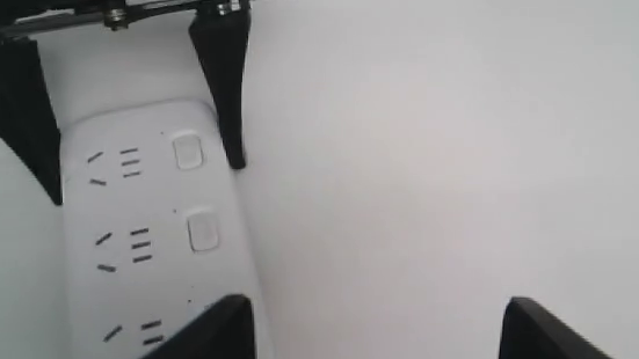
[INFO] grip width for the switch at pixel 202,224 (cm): 1.2
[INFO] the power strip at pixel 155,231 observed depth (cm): 24.4
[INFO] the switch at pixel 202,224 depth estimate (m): 0.248
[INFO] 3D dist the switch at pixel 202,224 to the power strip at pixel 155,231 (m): 0.019
